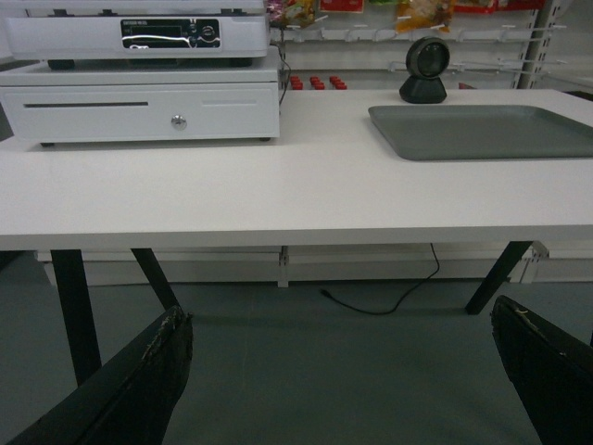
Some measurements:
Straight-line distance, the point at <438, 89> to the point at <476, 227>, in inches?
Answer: 22.4in
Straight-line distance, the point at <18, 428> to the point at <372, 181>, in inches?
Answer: 43.7in
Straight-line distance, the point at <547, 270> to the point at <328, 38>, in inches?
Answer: 47.7in
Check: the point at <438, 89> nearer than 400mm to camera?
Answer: no
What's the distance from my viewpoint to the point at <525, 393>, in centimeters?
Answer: 8.8cm
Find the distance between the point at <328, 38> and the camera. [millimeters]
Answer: 1352mm
